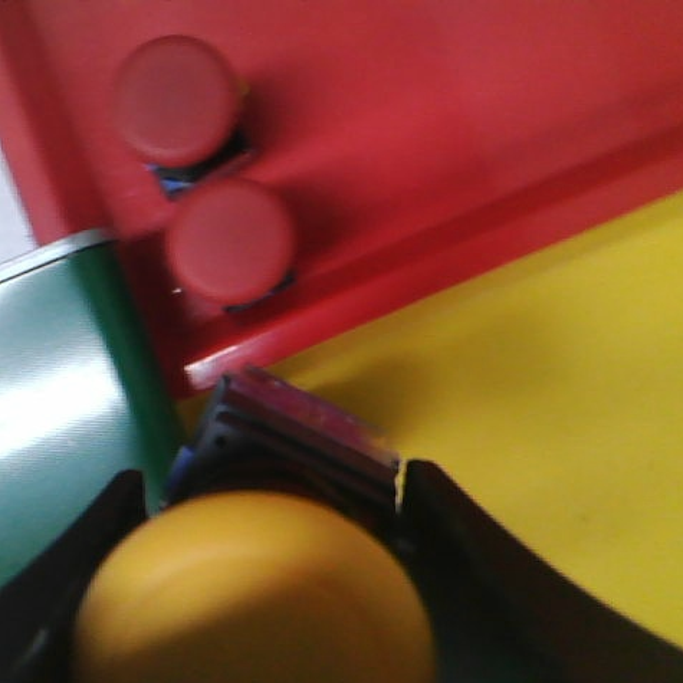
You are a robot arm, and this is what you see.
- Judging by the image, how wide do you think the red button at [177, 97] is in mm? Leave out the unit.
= 37
